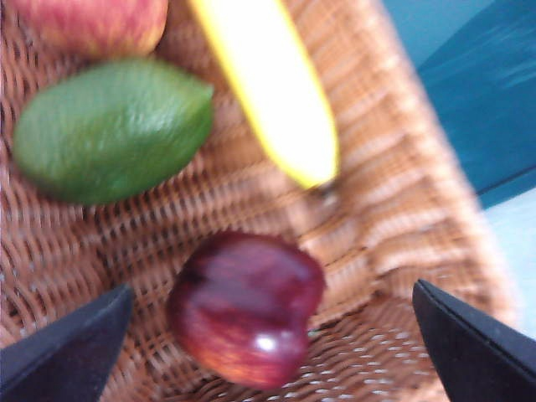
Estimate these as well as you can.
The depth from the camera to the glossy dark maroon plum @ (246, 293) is 14.6 cm.
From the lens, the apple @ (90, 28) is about 15.5 cm away.
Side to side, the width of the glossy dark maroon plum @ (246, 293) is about 5.6 cm.
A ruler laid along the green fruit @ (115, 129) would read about 8.7 cm.
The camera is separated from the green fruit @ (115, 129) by 15.2 cm.
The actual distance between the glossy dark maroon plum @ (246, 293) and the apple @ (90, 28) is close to 12.4 cm.
